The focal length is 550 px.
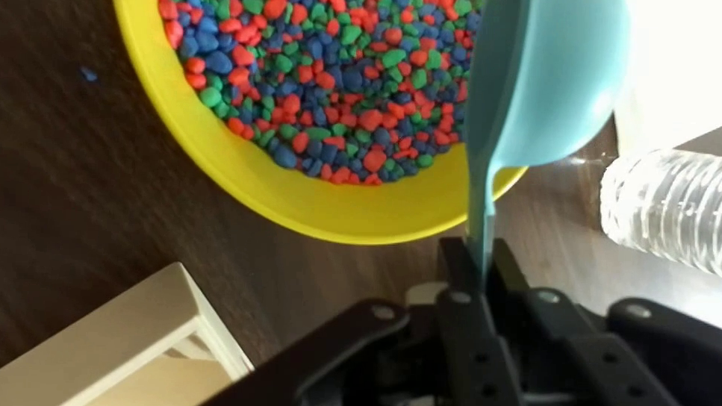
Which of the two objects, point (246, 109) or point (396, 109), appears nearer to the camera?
point (246, 109)

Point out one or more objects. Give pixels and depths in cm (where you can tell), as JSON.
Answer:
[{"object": "clear water bottle", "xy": [702, 216]}, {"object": "small blue measuring cup", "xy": [561, 60], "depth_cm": 14.1}, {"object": "yellow bowl", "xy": [344, 212], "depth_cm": 20.9}]

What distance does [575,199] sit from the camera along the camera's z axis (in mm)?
336

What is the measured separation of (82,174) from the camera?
218 mm

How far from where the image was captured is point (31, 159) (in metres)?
0.210

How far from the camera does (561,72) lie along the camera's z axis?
0.142m

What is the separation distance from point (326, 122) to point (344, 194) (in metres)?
0.032

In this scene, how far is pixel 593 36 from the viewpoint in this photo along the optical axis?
0.141m

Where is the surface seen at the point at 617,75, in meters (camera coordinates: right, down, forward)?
(0.070, -0.035, 0.147)

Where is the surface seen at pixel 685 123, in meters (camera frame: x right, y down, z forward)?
(0.219, -0.054, 0.364)

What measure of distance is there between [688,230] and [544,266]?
81 millimetres

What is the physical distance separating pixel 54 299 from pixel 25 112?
0.243 feet

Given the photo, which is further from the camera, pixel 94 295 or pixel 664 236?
pixel 664 236

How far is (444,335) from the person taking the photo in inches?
4.16

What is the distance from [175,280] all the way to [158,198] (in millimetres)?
35

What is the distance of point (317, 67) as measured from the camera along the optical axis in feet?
0.719

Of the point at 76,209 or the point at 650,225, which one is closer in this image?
the point at 76,209

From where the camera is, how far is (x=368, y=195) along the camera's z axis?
225mm
